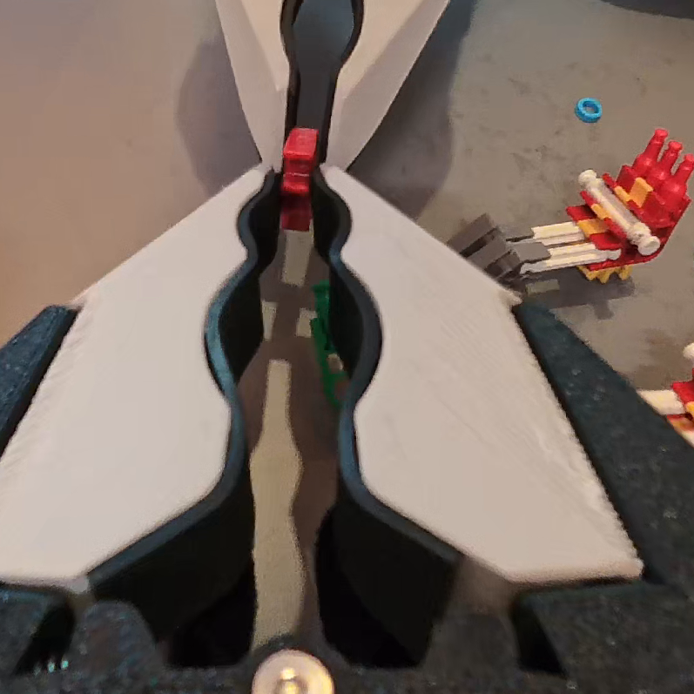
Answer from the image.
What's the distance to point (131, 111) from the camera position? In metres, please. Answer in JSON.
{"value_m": 0.221}

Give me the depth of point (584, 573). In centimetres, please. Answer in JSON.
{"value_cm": 6.9}

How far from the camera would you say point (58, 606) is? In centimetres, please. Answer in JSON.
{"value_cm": 6.4}

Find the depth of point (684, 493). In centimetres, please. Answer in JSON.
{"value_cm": 7.6}

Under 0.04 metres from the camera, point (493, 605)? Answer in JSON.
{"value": false}

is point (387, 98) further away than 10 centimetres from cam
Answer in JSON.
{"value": true}

